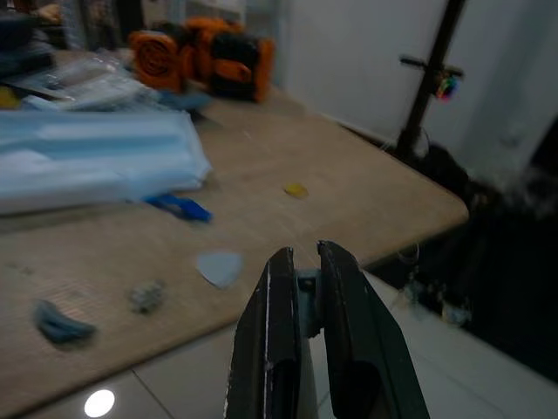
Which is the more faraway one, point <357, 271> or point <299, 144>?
point <299, 144>
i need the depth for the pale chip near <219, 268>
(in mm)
approximately 253 millimetres
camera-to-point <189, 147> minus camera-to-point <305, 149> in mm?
approximately -66 millimetres
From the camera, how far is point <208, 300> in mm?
approximately 231 millimetres
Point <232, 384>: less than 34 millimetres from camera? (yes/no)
no
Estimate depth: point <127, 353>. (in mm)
approximately 196 millimetres
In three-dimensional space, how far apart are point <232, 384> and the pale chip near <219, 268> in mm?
approximately 192 millimetres
